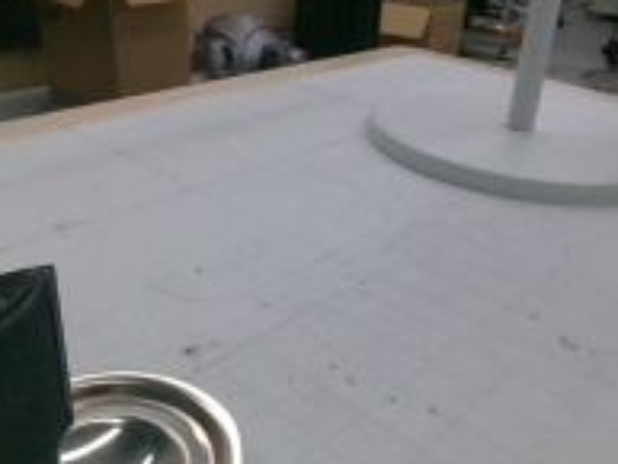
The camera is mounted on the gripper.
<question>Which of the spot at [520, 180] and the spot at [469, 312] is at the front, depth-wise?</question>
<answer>the spot at [469, 312]</answer>
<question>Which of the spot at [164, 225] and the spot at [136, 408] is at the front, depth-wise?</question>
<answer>the spot at [136, 408]</answer>
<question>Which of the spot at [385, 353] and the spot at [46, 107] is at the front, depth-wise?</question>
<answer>the spot at [385, 353]</answer>
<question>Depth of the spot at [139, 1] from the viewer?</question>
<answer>208.3 cm</answer>
